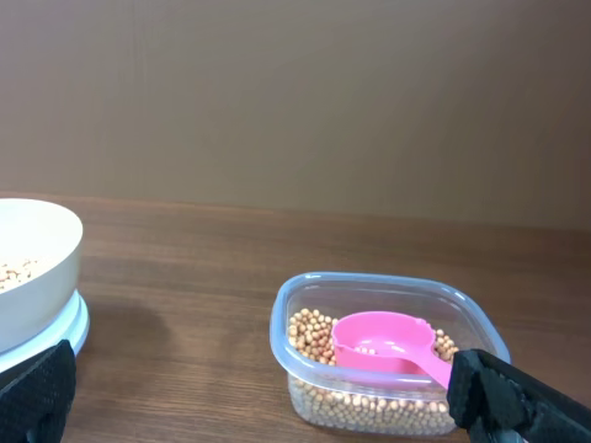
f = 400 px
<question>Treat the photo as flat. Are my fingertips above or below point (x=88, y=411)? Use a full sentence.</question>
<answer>The fingertips appear above point (x=88, y=411) in the photo.</answer>
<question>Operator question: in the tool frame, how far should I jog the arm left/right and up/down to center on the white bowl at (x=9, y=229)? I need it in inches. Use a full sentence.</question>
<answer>Move the gripper 9.6 inches to the left and 3.5 inches down.</answer>
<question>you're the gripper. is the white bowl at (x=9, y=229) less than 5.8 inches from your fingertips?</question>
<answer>no</answer>
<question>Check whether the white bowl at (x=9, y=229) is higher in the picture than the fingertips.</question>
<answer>Yes.</answer>
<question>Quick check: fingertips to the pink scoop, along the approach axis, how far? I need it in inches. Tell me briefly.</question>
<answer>Approx. 7.1 inches.</answer>
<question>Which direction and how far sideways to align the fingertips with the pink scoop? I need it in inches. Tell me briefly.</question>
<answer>Probably 3.9 inches to the right.</answer>
